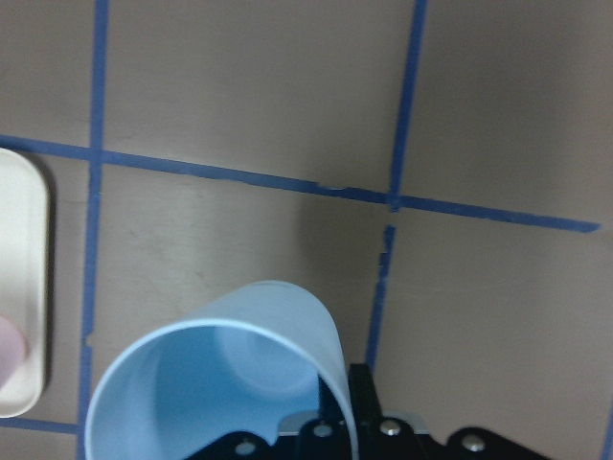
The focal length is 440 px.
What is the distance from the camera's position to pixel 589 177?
0.382 m

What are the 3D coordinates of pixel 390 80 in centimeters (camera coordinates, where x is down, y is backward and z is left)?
(-12.1, -35.6, -6.5)

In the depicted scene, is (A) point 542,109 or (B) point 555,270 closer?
(A) point 542,109

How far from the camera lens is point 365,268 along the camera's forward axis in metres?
0.382

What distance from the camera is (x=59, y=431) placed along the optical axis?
1.278 ft

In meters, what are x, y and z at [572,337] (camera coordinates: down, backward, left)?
(0.097, -0.407, -0.241)

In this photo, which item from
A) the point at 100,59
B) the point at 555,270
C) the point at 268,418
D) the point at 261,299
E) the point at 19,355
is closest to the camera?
the point at 261,299

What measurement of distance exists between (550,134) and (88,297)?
0.410 meters

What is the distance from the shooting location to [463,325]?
0.397 metres

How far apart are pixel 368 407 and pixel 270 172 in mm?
260

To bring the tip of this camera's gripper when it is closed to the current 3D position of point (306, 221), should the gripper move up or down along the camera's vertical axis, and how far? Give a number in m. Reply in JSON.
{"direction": "up", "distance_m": 0.066}

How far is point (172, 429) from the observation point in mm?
166

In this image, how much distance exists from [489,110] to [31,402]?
0.453 m

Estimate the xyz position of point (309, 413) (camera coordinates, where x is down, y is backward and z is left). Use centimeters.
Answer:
(5.4, -13.1, 0.0)

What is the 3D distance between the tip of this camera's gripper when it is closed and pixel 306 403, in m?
0.048

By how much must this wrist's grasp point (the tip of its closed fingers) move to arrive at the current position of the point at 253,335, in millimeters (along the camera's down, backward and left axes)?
(-8, -51, 39)

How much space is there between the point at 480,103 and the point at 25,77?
0.358 metres

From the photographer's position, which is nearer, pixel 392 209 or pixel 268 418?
pixel 268 418

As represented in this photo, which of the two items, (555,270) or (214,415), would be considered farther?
(555,270)

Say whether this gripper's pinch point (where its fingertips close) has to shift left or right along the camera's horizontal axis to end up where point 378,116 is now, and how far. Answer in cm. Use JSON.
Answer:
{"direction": "right", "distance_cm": 4.4}

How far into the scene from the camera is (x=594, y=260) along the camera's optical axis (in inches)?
15.56

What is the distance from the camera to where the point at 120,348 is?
380 mm

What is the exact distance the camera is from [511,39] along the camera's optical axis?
1.175 feet

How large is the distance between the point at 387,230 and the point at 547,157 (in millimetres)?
149

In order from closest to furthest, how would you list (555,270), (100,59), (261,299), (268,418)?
(261,299) → (268,418) → (100,59) → (555,270)

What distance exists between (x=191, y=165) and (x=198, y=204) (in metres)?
0.032

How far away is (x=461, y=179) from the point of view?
1.228 ft
